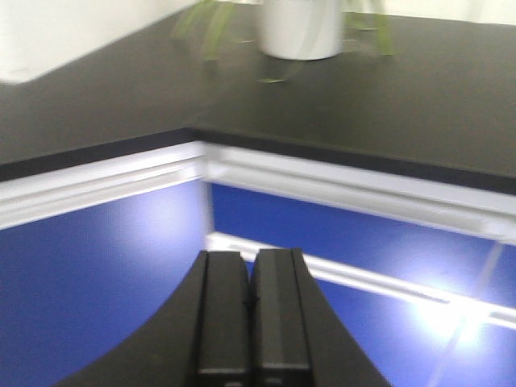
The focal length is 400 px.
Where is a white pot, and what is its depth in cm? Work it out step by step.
Pixel: (301, 30)
Edge pixels: (259, 29), (341, 29)
Span in pixels = 341 - 259 = 82 px
Real span ≈ 15.0 cm
Depth = focal length * real span / span in pixels = 400 * 15.0 / 82 = 73.2 cm
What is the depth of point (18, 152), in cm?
47.0
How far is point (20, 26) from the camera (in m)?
0.570
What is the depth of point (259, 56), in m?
0.734
